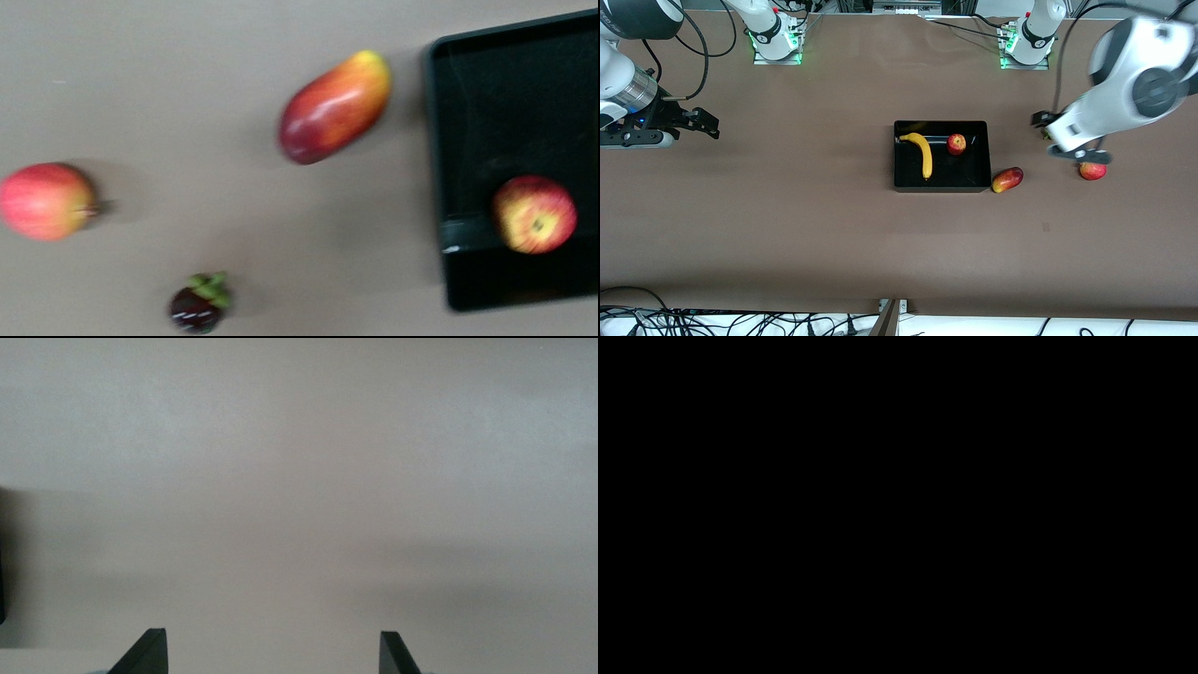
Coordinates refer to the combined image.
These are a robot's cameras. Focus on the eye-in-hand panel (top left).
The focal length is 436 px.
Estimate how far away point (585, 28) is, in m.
0.385
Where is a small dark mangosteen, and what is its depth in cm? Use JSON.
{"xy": [197, 305], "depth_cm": 48.0}
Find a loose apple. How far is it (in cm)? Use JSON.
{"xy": [43, 199], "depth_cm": 41.0}
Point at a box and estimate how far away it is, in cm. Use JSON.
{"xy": [524, 105], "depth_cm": 41.6}
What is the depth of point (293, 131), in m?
0.381
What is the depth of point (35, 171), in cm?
42.0
